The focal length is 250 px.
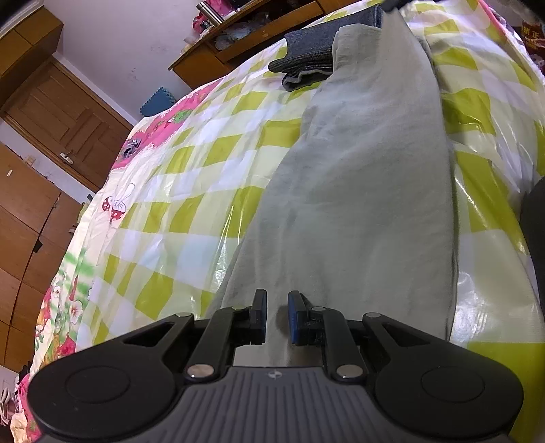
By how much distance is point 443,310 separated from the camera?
102mm

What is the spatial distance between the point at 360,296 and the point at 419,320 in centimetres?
3.7

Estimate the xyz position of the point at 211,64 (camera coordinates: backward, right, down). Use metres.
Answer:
(-1.162, -0.358, -0.960)

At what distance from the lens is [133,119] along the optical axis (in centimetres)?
243.6

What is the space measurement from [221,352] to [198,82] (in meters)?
1.664

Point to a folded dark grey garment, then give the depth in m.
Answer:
(317, 58), 0.301 m

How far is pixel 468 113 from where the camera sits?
138mm

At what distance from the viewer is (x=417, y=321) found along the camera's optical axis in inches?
4.23

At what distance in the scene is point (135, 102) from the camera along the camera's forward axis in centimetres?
220.1

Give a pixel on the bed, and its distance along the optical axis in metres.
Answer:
[191,177], 0.357 metres

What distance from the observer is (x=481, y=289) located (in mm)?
91

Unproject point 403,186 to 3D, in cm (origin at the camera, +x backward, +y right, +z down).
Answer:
(-14.5, 8.1, -3.1)

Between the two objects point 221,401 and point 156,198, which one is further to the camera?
point 156,198

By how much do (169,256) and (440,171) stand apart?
290 millimetres

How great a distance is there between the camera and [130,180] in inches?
22.84

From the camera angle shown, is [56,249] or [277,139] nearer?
[277,139]

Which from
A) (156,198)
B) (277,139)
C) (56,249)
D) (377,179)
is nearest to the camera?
(377,179)

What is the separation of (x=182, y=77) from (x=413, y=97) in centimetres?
161.5

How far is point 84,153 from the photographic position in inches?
79.59

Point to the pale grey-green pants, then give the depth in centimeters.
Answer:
[368, 191], 15.9 centimeters
